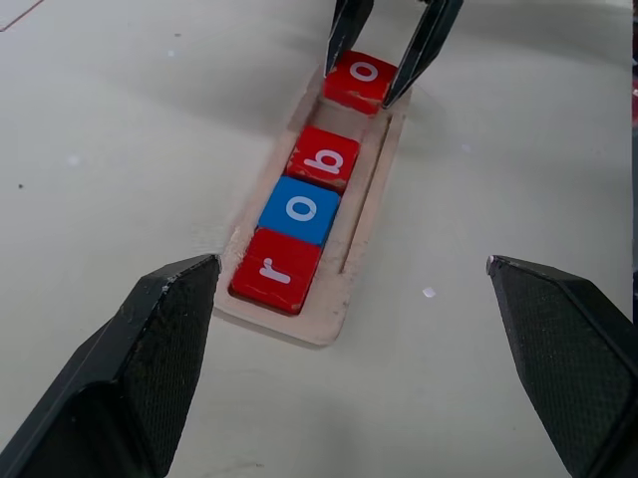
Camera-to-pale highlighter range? not in the image
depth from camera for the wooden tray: 17.6 centimetres
